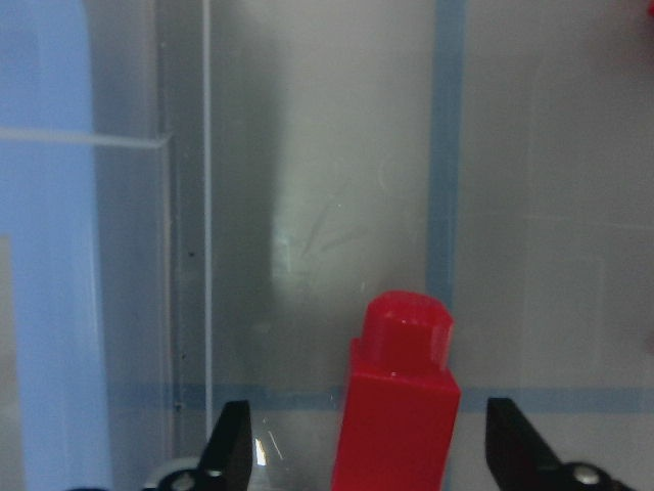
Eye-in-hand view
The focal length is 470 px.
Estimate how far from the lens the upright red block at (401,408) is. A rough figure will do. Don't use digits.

thirteen centimetres

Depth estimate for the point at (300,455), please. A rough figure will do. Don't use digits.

seventeen centimetres

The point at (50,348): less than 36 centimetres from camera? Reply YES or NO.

YES

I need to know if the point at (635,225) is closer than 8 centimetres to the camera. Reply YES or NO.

NO

